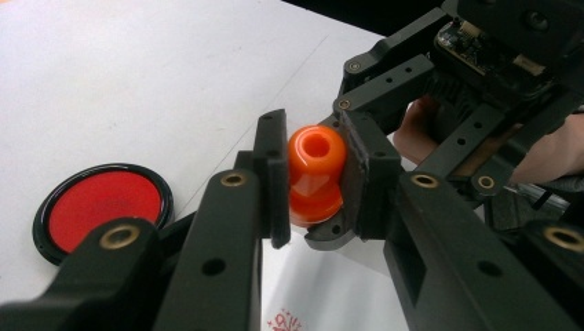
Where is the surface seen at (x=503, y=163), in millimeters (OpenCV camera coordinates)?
(78, -1, 108)

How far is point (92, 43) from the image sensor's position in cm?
28.8

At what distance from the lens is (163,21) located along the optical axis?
1.125 ft

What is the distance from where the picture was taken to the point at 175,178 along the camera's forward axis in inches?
7.90

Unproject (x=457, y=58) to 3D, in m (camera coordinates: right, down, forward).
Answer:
(0.070, -0.044, 0.123)

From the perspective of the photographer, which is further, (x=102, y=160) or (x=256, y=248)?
(x=102, y=160)

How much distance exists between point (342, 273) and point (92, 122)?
207 millimetres

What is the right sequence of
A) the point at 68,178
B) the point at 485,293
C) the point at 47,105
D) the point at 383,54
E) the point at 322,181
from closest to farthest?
the point at 485,293
the point at 322,181
the point at 383,54
the point at 68,178
the point at 47,105

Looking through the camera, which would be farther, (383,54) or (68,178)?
(68,178)

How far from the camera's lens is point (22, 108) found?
0.22 metres

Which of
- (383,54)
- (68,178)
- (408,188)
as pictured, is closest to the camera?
(408,188)

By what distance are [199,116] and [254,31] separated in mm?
177

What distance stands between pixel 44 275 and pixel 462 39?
225mm

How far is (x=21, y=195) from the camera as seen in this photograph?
173 millimetres

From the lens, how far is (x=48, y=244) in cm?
14.6

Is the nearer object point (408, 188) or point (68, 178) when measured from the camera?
point (408, 188)

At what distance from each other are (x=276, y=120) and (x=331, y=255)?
11.4cm

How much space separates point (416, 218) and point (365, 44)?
0.39 m

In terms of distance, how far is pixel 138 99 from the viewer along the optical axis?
0.25 meters

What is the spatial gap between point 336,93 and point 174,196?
195mm

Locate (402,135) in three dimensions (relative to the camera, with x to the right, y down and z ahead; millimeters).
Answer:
(64, -17, 169)

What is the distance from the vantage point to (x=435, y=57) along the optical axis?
0.434 feet

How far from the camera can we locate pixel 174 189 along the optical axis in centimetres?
19.5
